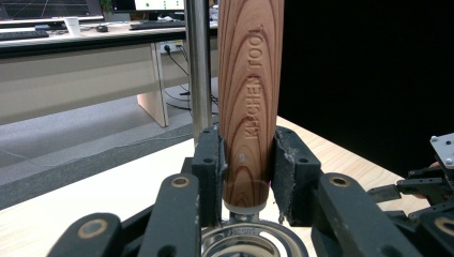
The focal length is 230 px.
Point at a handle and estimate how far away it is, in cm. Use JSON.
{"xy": [250, 101], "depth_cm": 8.9}
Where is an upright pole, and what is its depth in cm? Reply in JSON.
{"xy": [198, 69], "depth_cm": 18.7}
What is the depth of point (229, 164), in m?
0.10
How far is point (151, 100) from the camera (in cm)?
201.8
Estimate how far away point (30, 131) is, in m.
1.88
